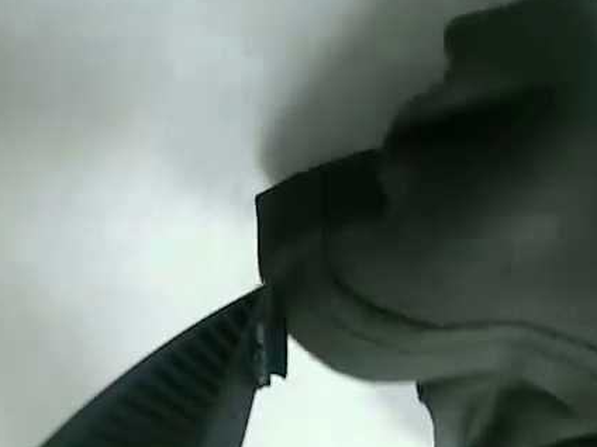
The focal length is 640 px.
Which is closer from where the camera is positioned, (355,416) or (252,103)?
(252,103)

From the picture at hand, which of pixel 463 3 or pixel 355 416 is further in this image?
pixel 355 416

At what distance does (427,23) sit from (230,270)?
0.289 ft

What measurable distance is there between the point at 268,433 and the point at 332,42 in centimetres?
13.5

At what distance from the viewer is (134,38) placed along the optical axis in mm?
156

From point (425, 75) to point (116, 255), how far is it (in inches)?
3.99

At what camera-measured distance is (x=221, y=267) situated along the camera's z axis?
0.616ft

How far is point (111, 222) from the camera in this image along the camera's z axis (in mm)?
182

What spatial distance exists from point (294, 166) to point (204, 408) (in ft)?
0.280

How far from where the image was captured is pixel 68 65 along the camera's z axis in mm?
160

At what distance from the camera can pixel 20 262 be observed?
7.52 inches

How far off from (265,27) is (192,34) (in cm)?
1.8

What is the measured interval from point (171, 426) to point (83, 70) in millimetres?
102

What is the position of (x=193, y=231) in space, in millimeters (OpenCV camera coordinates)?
(-30, 2, 182)

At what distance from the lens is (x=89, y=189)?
0.582 ft

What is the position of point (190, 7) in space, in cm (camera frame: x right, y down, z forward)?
(-2.6, -5.1, 15.1)

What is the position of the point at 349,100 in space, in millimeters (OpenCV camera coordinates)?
(13, -31, 160)

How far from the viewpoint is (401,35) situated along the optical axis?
15.2 cm

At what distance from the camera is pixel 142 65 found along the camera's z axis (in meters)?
0.159

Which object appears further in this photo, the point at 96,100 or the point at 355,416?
the point at 355,416

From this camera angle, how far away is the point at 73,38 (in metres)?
0.157
